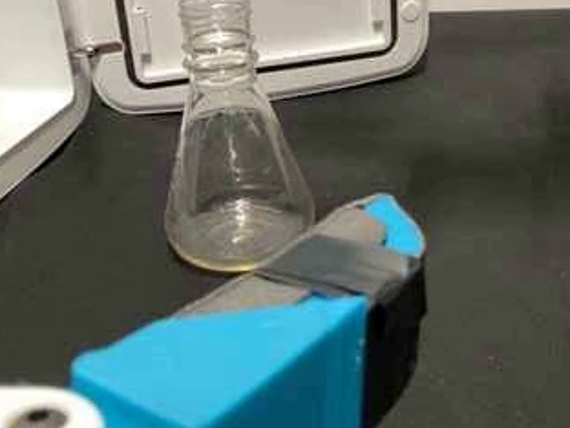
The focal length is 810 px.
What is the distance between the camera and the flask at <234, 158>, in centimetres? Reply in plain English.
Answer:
From the viewpoint of this photo, the flask at <234, 158> is 40.5 centimetres away.
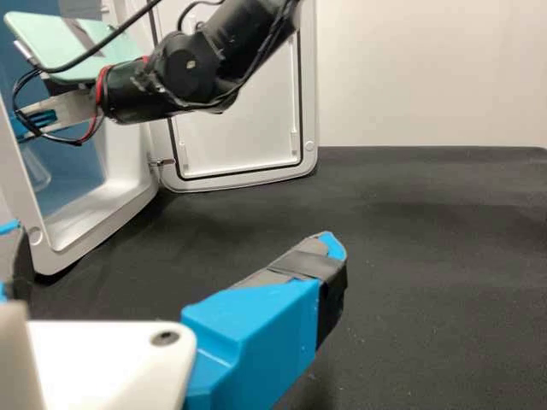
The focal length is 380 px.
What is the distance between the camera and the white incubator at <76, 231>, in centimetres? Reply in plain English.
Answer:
From the viewpoint of this photo, the white incubator at <76, 231> is 46.8 centimetres away.
